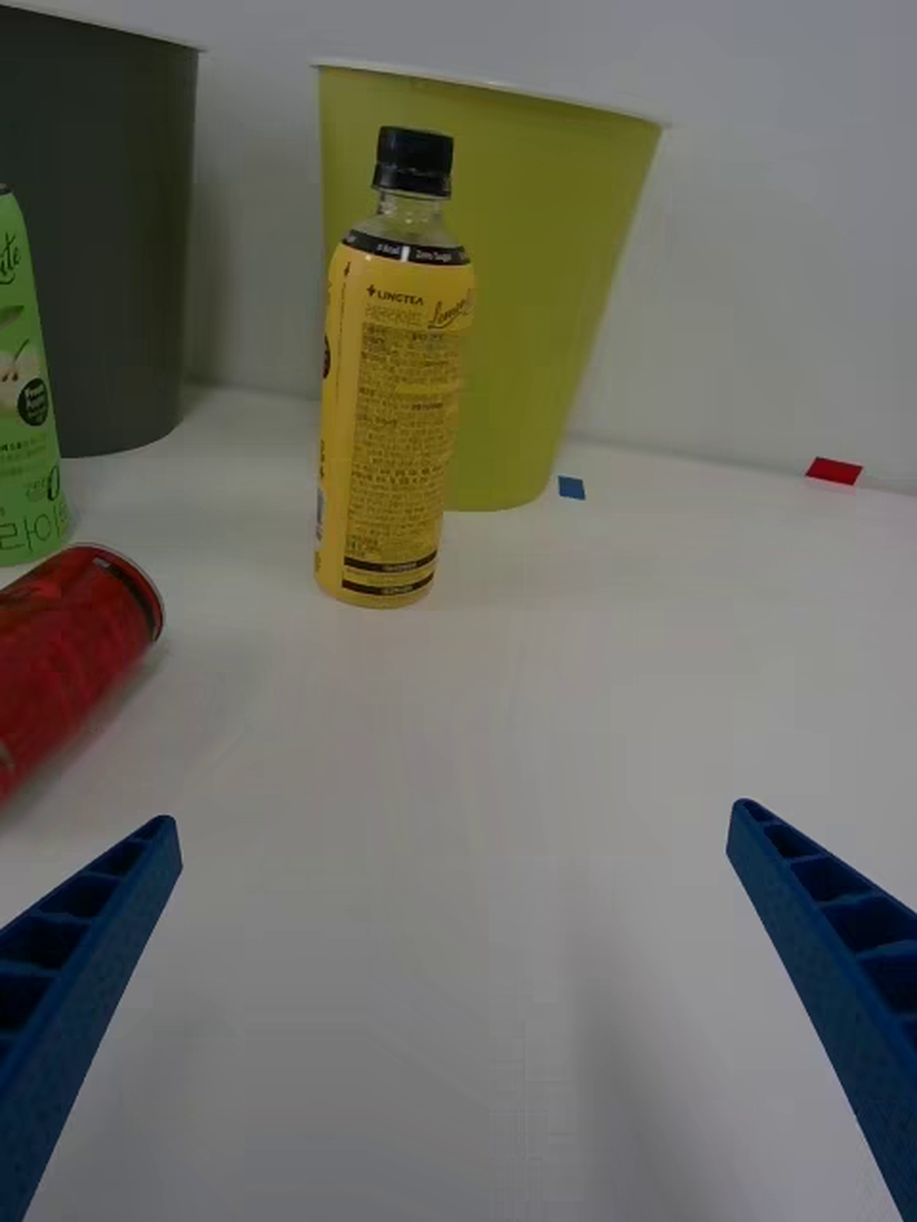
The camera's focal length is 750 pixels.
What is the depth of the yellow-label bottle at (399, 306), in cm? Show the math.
Physical span ~ 20.3 cm
Endpoints: (380, 607), (411, 132)
Apparent span = sqrt((411 - 380)**2 + (607 - 132)**2) = 476 px
Depth = focal length * physical span / apparent span = 750 * 20.3 / 476 = 32.0 cm
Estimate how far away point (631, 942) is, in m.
0.24
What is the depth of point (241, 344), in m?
0.60
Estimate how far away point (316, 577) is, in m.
0.39
